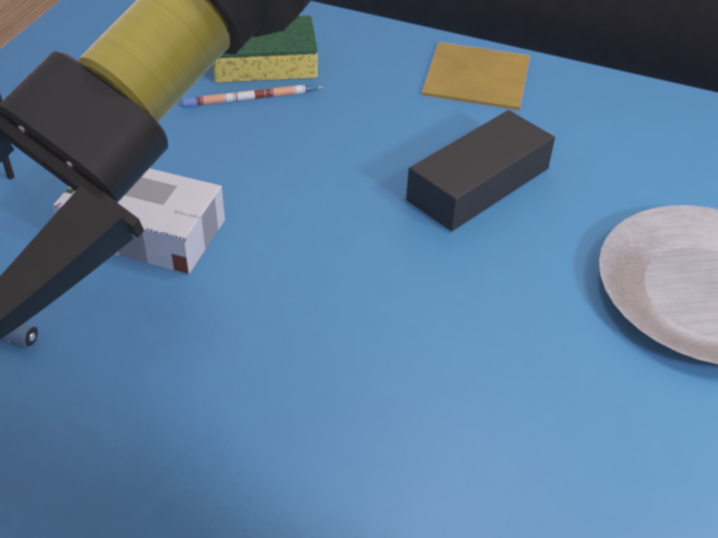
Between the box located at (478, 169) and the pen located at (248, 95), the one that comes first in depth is the box.
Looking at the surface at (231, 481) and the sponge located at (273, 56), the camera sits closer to the surface at (231, 481).
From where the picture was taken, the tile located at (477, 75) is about 1026 mm away.
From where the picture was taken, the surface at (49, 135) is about 498 mm away.
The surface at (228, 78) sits 1005 mm from the camera.
